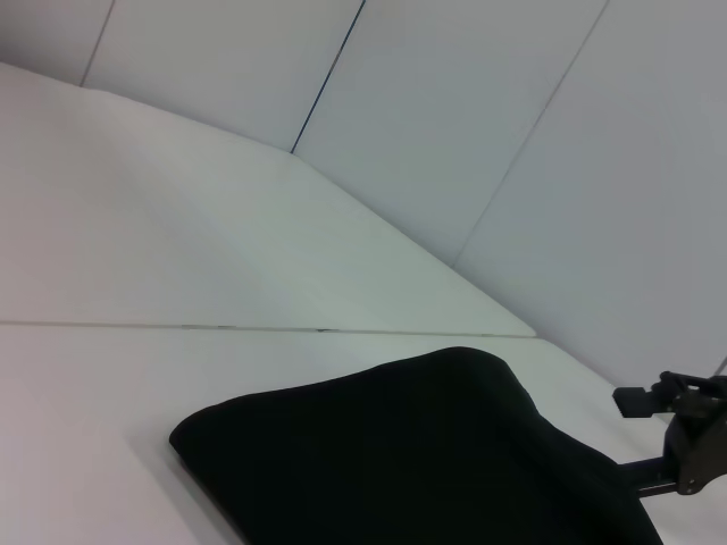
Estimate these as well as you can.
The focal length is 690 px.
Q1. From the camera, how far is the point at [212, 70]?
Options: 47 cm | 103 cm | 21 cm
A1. 103 cm

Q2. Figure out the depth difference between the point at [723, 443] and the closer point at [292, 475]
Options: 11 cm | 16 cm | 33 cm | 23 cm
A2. 11 cm

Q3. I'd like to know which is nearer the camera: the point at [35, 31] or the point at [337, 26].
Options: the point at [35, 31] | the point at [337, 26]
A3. the point at [35, 31]

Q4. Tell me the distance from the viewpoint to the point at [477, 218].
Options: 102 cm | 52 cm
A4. 102 cm

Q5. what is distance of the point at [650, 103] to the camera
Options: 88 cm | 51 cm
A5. 88 cm

